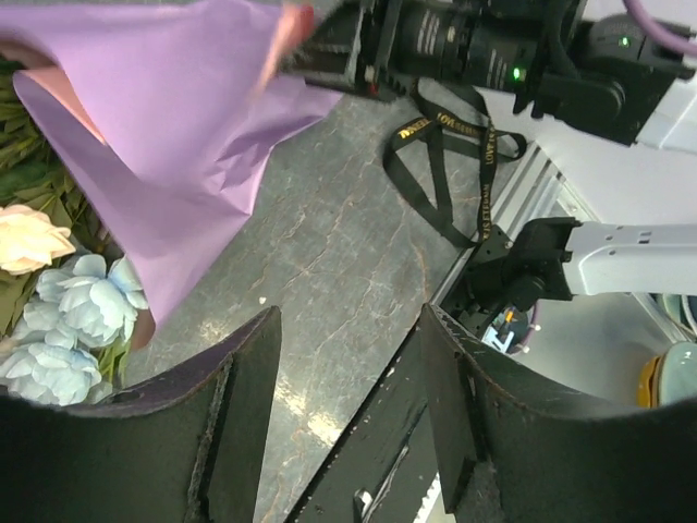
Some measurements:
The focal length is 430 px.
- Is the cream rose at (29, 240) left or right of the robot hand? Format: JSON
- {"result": "left"}
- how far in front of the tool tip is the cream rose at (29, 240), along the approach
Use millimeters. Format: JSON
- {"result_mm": 96}
